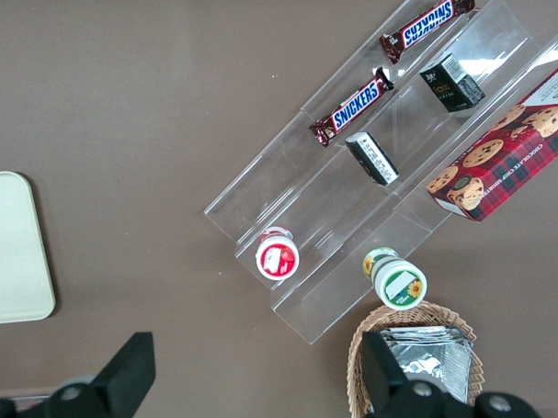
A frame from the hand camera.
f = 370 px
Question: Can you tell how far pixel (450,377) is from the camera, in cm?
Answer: About 57.8 centimeters from the camera.

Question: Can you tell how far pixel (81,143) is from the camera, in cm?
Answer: About 58.6 centimeters from the camera.

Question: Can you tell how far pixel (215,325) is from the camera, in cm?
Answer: About 63.8 centimeters from the camera.

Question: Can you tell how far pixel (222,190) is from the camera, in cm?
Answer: About 60.2 centimeters from the camera.

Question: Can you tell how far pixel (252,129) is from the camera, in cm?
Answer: About 58.6 centimeters from the camera.

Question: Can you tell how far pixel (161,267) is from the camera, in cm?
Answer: About 62.1 centimeters from the camera.

